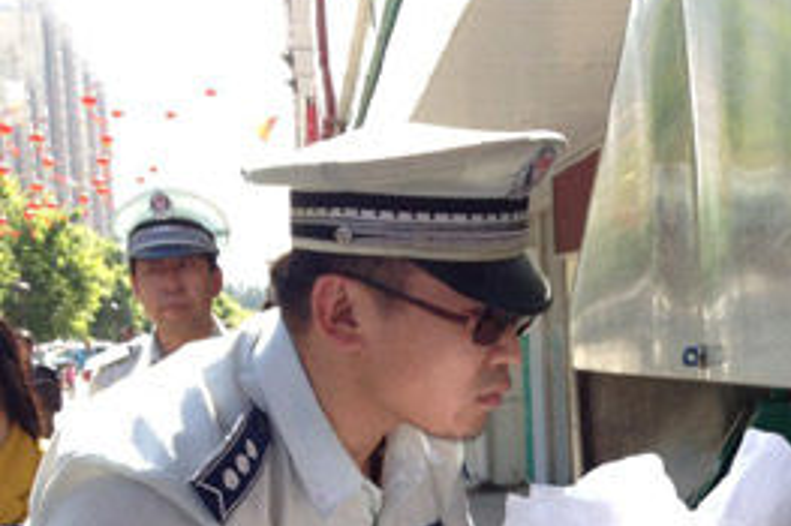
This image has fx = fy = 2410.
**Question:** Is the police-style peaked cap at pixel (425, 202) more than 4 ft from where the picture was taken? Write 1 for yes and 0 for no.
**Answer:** 1

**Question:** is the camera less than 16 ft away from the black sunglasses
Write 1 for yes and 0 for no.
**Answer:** 1

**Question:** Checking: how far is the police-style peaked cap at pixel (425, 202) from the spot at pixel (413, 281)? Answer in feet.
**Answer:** That's roughly 0.2 ft.

